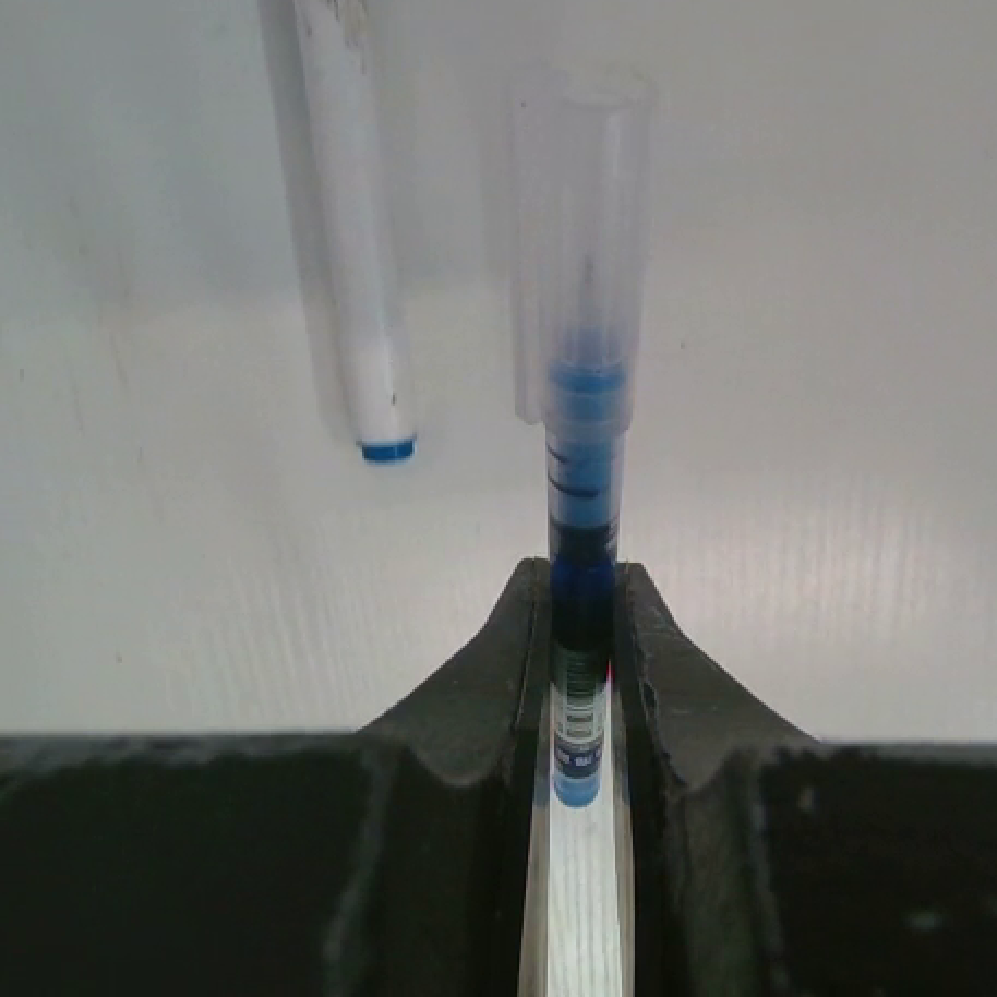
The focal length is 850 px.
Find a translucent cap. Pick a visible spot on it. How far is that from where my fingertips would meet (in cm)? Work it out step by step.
Where the fingertips would meet: at (578, 581), depth ~ 14.9 cm
Translucent cap: at (577, 123), depth ~ 19.5 cm
Ahead = object depth - fingertip depth = 19.5 - 14.9 = 4.6 cm
Right of the fingertips ~ -0.1 cm
Down from the fingertips ~ -10.0 cm
Total distance = sqrt(ahead**2 + right**2 + down**2) = sqrt(4.6**2 + (-0.1)**2 + (-10.0)**2) = 11.0 cm
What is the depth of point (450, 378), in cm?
21.5
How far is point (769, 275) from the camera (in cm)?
21.5
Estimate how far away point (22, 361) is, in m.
0.202
